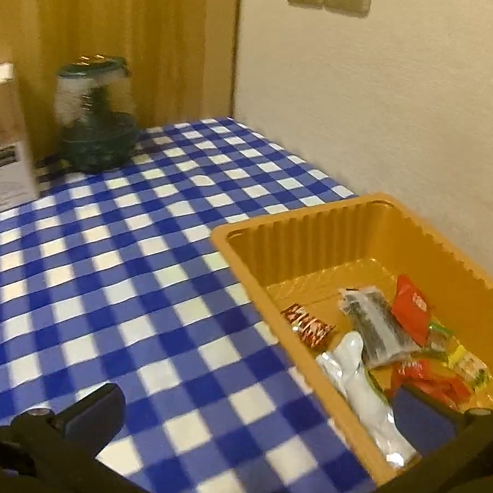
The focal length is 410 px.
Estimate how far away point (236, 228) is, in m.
0.359
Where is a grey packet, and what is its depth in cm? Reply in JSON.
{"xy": [373, 328], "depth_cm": 33.4}
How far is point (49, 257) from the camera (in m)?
0.415
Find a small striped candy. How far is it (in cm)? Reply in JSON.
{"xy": [307, 323], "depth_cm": 34.5}
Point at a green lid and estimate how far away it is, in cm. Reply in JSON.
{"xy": [92, 68], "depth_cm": 46.5}
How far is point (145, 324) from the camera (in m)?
0.355
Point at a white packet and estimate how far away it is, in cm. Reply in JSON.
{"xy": [362, 386], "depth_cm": 28.7}
